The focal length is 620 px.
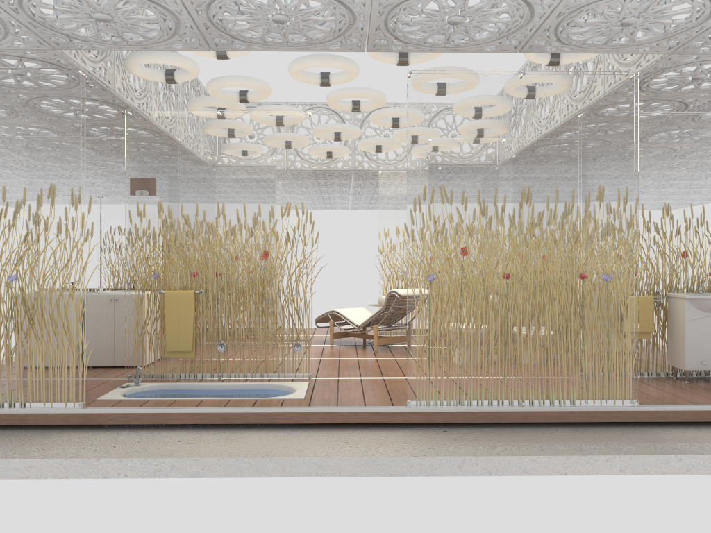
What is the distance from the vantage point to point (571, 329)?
4.77m

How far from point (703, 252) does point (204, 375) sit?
503 centimetres

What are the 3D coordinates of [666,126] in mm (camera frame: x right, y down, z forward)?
(3053, -1375, 6049)

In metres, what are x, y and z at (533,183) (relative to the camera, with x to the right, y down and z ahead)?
(1.38, -0.64, 4.77)

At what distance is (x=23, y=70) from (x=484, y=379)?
14.0 ft

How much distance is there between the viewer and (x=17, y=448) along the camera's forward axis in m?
4.25

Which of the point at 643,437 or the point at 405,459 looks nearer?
the point at 405,459

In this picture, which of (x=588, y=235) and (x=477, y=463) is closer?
(x=477, y=463)

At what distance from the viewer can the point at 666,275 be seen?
19.9 ft

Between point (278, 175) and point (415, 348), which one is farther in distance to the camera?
point (278, 175)

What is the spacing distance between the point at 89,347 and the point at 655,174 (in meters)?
6.10

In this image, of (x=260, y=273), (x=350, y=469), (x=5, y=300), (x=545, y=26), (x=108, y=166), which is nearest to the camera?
(x=350, y=469)

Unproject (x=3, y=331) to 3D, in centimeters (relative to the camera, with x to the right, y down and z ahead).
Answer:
(-268, 49, 469)

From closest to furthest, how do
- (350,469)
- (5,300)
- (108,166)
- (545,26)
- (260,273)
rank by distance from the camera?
1. (350,469)
2. (545,26)
3. (5,300)
4. (260,273)
5. (108,166)

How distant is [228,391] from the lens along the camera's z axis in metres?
5.61

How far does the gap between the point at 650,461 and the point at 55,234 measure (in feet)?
15.0

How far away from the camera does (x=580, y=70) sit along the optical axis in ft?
22.3

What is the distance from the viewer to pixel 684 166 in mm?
6054

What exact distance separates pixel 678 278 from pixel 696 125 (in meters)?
1.51

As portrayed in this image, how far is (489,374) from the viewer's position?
4762 millimetres

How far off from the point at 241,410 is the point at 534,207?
2.76 m

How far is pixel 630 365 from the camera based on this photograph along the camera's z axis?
478cm

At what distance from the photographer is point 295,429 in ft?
15.6
